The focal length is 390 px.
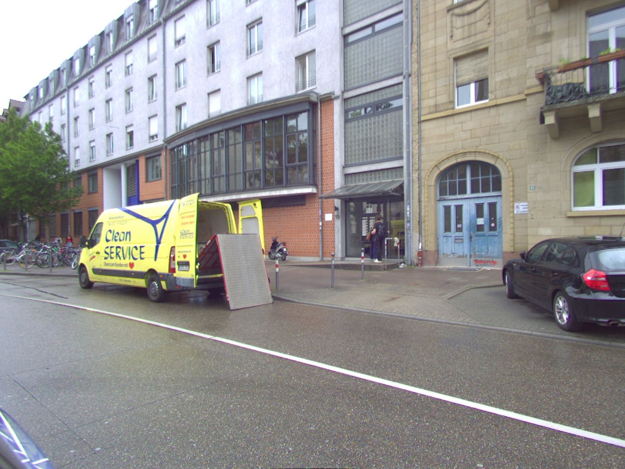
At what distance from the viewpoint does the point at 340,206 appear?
55.7ft

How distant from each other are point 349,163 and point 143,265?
33.2ft

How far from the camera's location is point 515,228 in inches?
488

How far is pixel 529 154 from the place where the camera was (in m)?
11.8

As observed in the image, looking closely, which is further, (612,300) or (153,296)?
(153,296)

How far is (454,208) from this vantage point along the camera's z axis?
45.8ft

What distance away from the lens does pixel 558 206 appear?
445 inches

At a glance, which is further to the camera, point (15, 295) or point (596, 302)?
point (15, 295)

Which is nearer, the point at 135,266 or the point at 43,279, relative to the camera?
the point at 135,266

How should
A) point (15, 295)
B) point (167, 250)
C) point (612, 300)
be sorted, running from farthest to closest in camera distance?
point (15, 295)
point (167, 250)
point (612, 300)

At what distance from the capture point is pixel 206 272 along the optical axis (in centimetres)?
975

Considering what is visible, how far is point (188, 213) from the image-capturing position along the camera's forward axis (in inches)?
340

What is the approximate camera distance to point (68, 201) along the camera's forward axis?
3272 cm

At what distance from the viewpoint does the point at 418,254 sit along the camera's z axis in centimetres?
1443

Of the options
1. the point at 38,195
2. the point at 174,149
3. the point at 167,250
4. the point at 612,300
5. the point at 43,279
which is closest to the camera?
the point at 612,300

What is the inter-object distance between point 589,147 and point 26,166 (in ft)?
115

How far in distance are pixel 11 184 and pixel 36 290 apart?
25128 millimetres

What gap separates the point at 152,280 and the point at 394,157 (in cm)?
1023

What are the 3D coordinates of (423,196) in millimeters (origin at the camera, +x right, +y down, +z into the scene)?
(4132, -1394, 14435)

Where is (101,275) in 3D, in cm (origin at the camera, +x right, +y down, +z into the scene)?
(-602, 115, 1124)

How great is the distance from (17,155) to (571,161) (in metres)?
34.9

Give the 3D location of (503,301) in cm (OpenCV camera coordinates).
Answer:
(413, 141, 838)

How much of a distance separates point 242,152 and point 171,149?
4.60 meters
